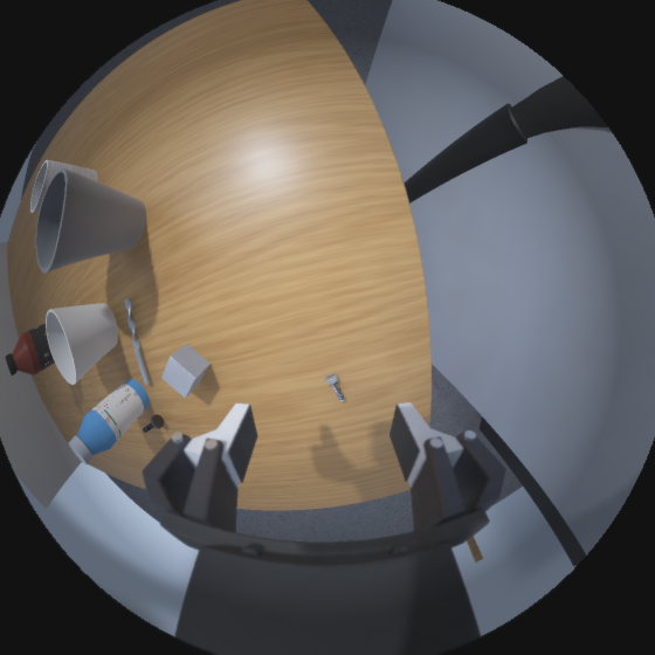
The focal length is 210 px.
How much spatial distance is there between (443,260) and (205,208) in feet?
1.580

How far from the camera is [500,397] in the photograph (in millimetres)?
310

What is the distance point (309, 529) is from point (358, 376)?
9.342 ft

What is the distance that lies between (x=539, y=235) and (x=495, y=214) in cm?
9.1

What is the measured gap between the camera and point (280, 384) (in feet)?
0.653

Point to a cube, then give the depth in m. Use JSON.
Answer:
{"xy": [185, 370], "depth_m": 0.158}

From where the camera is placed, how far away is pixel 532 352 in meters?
0.218

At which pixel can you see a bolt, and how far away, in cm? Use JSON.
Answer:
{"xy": [332, 380], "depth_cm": 18.7}

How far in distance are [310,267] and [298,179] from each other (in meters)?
0.076

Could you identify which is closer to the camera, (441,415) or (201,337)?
(201,337)

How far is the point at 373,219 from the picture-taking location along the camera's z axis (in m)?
0.158

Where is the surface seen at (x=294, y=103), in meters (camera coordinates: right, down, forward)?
(-0.031, -0.207, 0.119)

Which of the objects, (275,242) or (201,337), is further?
(201,337)

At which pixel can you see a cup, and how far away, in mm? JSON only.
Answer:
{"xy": [95, 337], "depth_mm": 134}

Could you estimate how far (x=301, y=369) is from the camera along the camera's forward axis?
195 mm

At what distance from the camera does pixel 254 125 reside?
4.93 inches

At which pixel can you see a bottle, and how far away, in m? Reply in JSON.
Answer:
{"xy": [112, 419], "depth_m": 0.135}

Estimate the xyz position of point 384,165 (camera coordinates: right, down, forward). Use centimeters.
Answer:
(4.9, -13.9, 14.3)

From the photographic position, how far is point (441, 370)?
582 millimetres

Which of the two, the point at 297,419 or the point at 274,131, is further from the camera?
the point at 297,419

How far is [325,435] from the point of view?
0.726 ft
